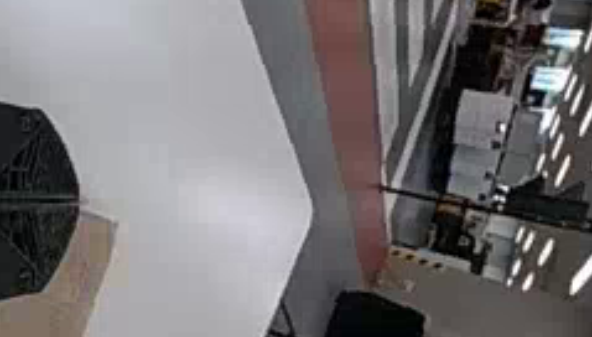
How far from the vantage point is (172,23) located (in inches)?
16.19

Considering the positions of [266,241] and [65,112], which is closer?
[65,112]

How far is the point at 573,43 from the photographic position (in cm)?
933.2

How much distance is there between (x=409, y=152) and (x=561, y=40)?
4.63m

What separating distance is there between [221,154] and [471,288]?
248.11 inches

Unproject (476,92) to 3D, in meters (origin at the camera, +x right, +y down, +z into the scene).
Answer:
(2.638, -1.100, 8.157)

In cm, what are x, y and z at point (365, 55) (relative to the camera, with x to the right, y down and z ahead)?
(48.5, -79.9, 392.4)

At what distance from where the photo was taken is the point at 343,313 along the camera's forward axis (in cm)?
448.6

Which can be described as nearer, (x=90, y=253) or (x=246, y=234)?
(x=90, y=253)

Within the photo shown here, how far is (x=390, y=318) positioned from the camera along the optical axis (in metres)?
4.39

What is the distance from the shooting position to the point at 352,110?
3986 mm

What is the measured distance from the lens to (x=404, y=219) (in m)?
7.01

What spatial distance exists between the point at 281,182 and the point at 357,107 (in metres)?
3.42

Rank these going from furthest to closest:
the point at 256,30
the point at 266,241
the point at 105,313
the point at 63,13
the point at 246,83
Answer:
the point at 256,30, the point at 266,241, the point at 246,83, the point at 105,313, the point at 63,13

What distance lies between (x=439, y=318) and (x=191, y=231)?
6161 mm

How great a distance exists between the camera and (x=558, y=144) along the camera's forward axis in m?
9.09

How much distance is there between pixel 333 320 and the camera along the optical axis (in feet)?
14.69

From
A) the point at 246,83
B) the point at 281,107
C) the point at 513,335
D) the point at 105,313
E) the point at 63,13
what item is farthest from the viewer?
the point at 513,335

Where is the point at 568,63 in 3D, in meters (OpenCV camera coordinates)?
(4.511, -1.739, 9.339)

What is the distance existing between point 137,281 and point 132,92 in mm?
160

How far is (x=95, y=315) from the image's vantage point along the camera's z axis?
15.54 inches

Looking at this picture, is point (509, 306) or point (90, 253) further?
point (509, 306)

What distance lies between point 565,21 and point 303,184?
392.73 inches
